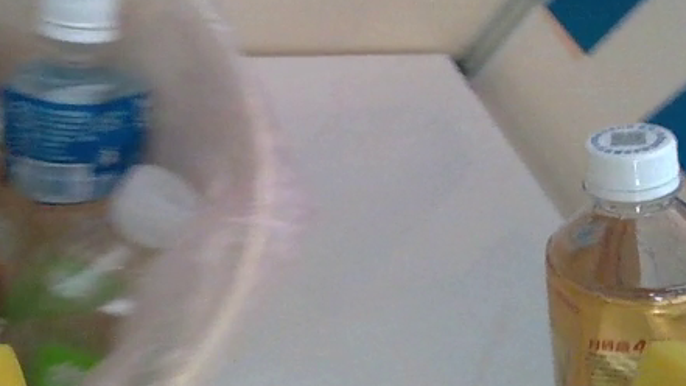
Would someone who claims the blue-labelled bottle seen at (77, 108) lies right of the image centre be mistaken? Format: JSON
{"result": "yes"}
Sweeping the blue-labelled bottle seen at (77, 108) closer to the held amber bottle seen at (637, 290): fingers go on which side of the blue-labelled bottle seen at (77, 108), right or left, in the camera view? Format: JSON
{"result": "left"}
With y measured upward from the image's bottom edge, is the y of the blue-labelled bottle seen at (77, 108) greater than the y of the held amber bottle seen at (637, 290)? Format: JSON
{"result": "yes"}
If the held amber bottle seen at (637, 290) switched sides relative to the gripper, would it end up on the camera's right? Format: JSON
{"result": "no"}
